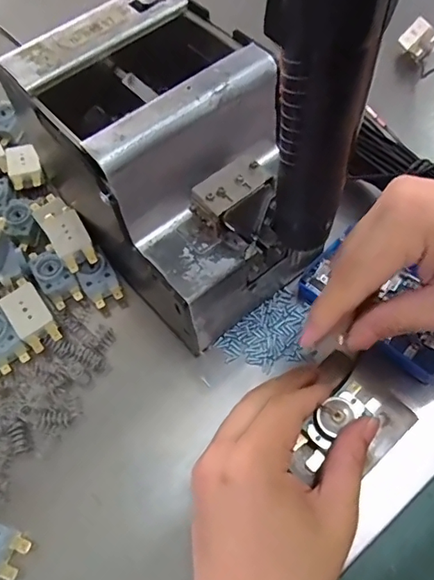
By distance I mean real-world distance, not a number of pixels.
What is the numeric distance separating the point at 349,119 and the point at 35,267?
26.2 centimetres

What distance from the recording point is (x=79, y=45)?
0.970 ft

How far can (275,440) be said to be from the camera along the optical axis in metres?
0.242

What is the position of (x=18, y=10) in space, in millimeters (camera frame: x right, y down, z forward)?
(-225, -317, 563)

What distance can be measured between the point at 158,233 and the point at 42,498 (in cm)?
18.3

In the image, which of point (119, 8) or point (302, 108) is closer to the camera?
point (302, 108)

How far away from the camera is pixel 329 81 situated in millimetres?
182

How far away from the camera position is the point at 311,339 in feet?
0.814

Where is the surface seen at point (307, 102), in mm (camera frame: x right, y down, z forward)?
(35, -73, 192)

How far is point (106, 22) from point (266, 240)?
0.168 meters

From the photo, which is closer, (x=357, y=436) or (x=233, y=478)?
(x=233, y=478)

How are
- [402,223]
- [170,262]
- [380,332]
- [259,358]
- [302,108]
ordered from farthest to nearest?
1. [259,358]
2. [170,262]
3. [380,332]
4. [402,223]
5. [302,108]

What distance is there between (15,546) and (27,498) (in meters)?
0.030

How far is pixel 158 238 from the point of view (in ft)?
0.988

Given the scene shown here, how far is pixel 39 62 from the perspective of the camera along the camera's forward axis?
0.291 m

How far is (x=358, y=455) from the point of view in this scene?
259mm

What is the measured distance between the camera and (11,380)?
1.125 feet

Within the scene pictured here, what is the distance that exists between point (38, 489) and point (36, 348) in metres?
0.095

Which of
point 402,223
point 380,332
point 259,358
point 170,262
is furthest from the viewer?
point 259,358

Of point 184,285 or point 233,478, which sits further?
point 184,285

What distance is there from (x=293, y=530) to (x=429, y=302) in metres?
0.129

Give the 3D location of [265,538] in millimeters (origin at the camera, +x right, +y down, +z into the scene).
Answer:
(23, 117, 225)

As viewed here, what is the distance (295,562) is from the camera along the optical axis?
0.228 metres
